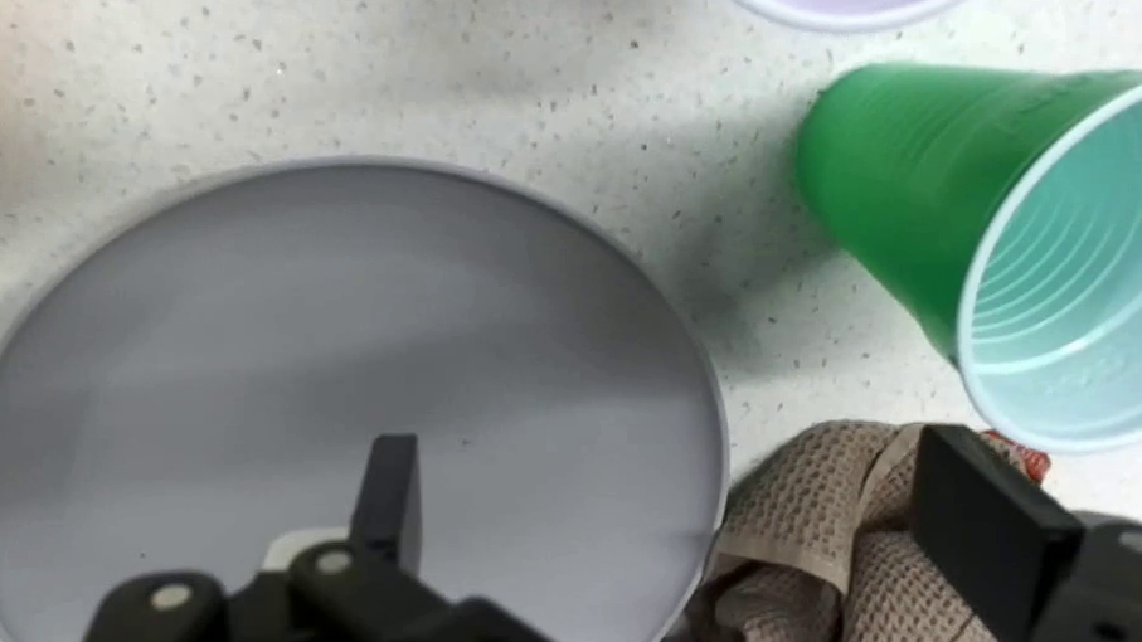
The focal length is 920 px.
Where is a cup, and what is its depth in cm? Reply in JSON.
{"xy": [1059, 205], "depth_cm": 25.6}
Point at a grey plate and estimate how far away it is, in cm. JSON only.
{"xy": [343, 302], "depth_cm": 29.9}
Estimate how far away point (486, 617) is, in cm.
9.5
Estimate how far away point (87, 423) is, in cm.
30.2
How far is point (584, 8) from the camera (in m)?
0.272
